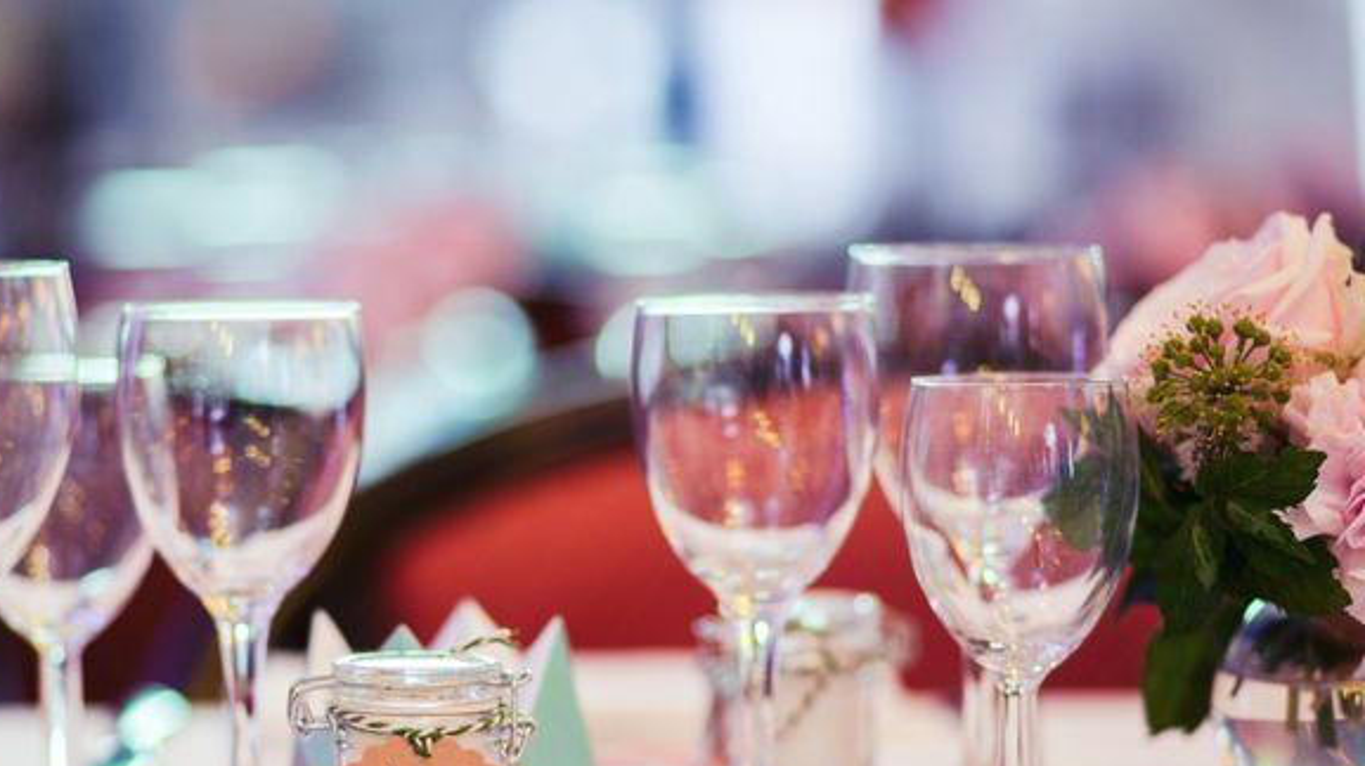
(1) I'd like to know which is nearer the camera: the glass jar at (419, 708) or the wine glass at (973, 339).
Solution: The glass jar
(2) what is distance of the spot at pixel (1271, 296) to the camera
(in centimeters)
Solution: Approximately 120 cm
(3) Find the depth of the spot at pixel (1238, 637). (in centimeters)
Solution: Approximately 125 cm
(4) Along the viewing direction, how far away is the spot at pixel (1236, 736)? (in centimeters)
Solution: Approximately 124 cm
(5) Report the point-to-point distance between the wine glass at (973, 339) and the glass jar at (419, 708). (in centimeters)
Solution: Approximately 28 cm
(6) Depth to the spot at pixel (1325, 677), please. (in centimeters)
Solution: Approximately 122 cm
(7) Say how far the spot at pixel (1271, 296) is from the spot at pixel (1238, 637). (in centimeters)
Solution: Approximately 11 cm
